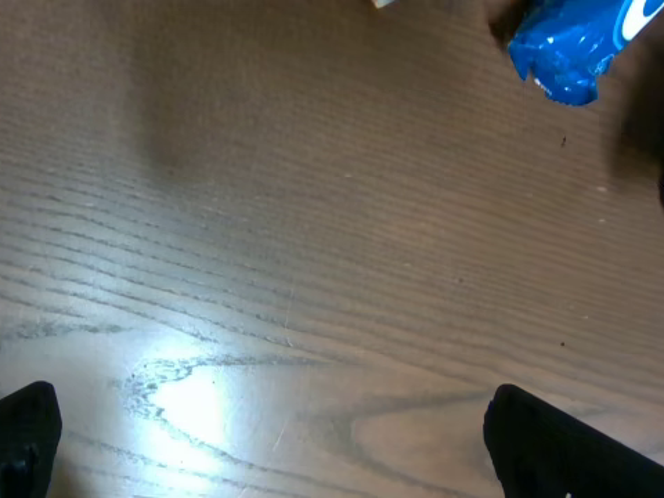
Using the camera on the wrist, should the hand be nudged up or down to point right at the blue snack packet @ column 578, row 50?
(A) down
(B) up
B

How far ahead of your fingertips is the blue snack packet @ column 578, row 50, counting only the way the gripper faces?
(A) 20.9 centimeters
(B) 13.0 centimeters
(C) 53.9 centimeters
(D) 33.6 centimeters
B

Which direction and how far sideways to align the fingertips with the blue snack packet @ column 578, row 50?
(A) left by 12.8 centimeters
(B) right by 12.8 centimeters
B

